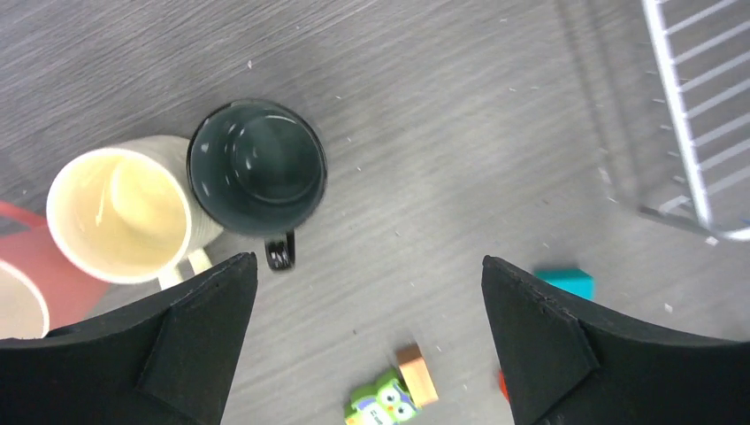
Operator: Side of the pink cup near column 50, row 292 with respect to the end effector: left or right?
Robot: Easy: left.
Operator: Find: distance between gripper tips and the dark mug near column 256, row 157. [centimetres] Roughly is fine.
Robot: I'd put it at 21 centimetres.
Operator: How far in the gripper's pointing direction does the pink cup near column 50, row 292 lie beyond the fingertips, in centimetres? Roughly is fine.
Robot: Something like 3 centimetres.
